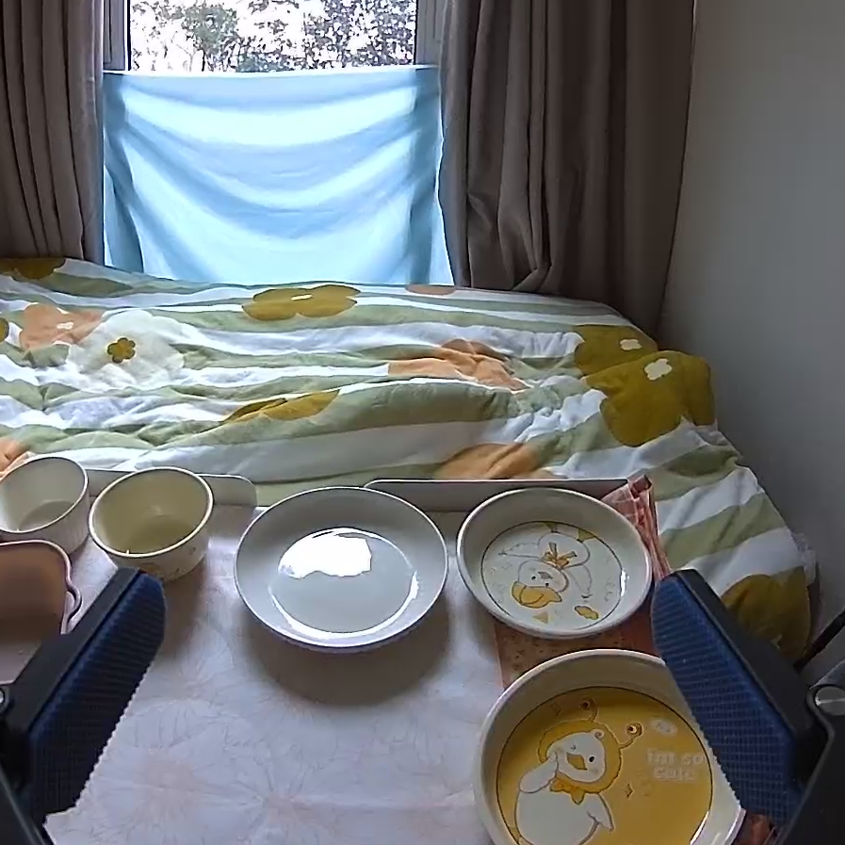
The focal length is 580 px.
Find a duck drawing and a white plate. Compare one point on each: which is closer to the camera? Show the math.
Duck drawing: at (558, 807), depth ≈ 30.9 cm
White plate: at (338, 569), depth ≈ 50.4 cm
Comparison: 30.9 < 50.4
Closer: duck drawing
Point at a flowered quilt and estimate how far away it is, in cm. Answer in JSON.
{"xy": [72, 332], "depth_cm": 116.8}
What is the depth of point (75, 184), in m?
1.32
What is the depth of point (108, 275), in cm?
146.6
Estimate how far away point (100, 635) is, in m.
0.09
